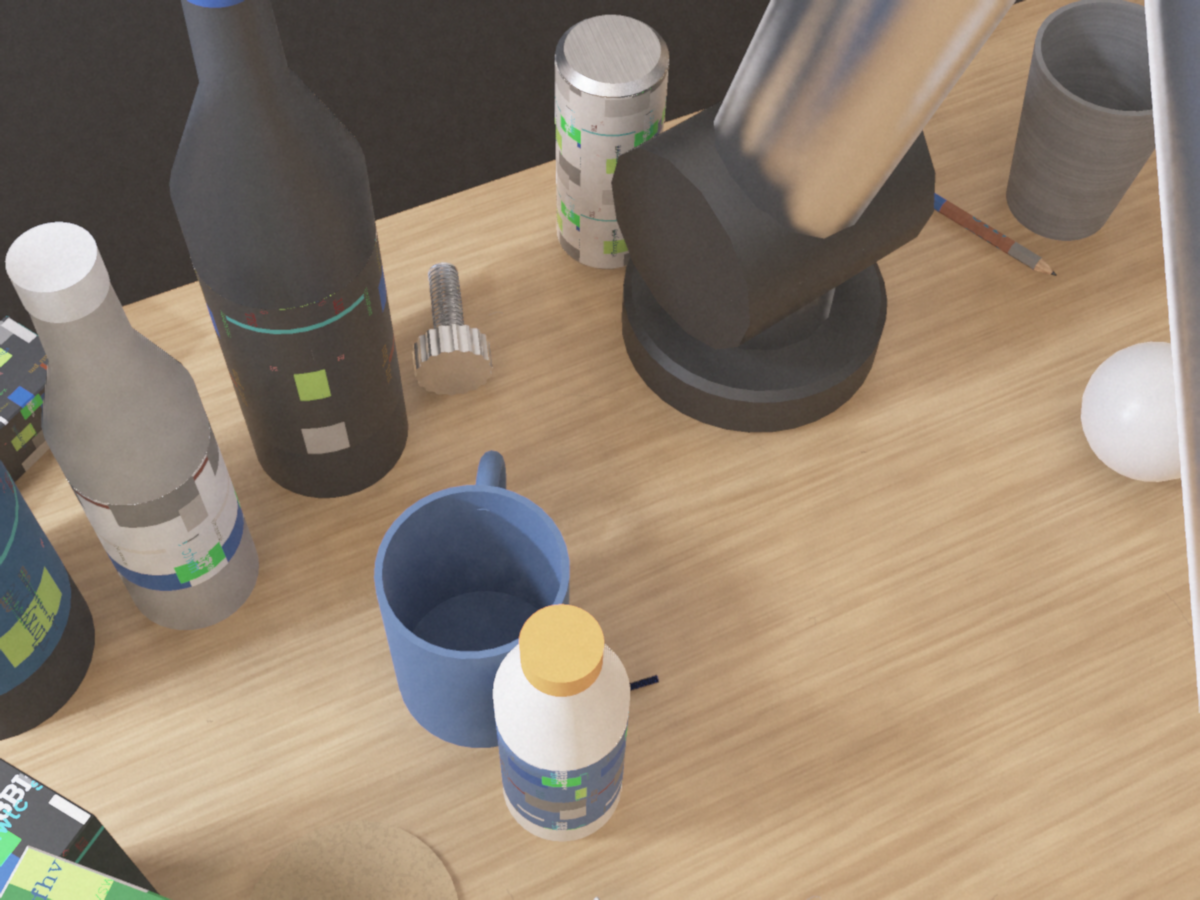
Prompt: Nearer to camera: the bottle seen at (132, 439), or the spot at (1183, 85)?
Response: the spot at (1183, 85)

Prompt: Using depth, how far is the mug seen at (465, 597) from the ball seen at (1134, 413)?
Response: 0.319 metres

Prompt: What distance separates the ball seen at (1134, 413) from the camera?
Response: 0.699 metres

Prompt: Please report the distance between the lens and the mug seen at (465, 597).
Response: 0.700 metres

Prompt: Farther one, the spot at (1137, 269) or the spot at (403, 747)?
Response: the spot at (1137, 269)

